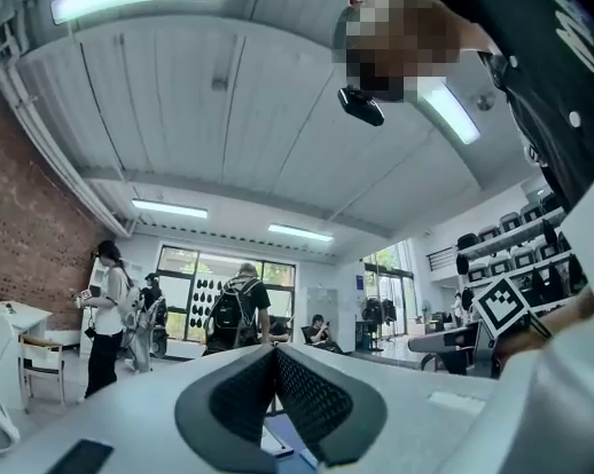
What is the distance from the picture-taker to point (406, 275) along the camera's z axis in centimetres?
659.6

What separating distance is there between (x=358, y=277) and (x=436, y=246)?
429.5 centimetres

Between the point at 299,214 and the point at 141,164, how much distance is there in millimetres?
2608

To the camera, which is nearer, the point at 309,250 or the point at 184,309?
the point at 184,309

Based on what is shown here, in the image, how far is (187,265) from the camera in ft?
12.605

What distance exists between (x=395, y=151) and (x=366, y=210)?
1.293 meters

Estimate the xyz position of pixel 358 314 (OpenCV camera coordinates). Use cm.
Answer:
(204.5, 247.0, 521.6)

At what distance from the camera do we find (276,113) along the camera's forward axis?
1586 mm

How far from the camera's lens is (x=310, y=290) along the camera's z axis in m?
4.186

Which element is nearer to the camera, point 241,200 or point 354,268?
point 241,200

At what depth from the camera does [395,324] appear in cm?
565.8

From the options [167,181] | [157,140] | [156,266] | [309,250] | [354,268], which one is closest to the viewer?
[157,140]

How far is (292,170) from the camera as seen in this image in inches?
90.48

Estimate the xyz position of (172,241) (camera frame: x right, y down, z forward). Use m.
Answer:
(-3.179, 0.046, 3.786)

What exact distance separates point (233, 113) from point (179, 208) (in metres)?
1.641

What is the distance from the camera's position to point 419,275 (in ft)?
20.847

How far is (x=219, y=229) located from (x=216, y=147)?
91.96 inches

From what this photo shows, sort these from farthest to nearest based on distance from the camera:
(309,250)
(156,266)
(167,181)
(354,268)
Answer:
(354,268)
(309,250)
(156,266)
(167,181)

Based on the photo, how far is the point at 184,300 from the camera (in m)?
3.524

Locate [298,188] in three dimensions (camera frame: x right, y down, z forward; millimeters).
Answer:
(33, -749, 2638)

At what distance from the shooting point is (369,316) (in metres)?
5.047

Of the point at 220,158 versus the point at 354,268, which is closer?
the point at 220,158

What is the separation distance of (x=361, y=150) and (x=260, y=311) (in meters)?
2.115
